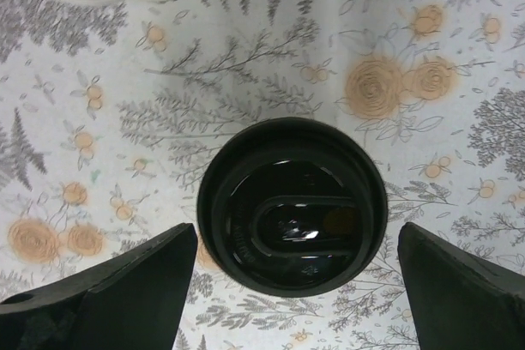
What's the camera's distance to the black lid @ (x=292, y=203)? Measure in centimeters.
15.9 cm.

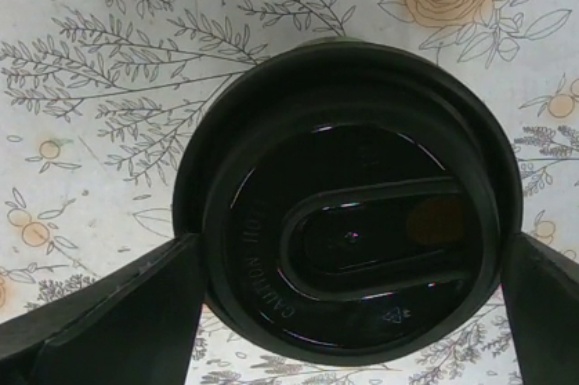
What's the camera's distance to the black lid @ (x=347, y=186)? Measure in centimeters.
13.8 cm.

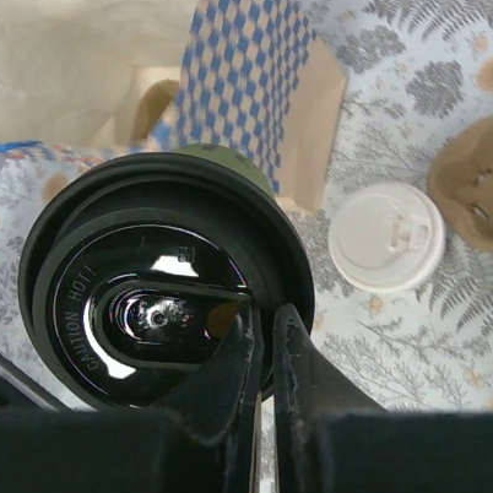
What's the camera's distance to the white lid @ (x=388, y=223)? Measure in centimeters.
41.0 cm.

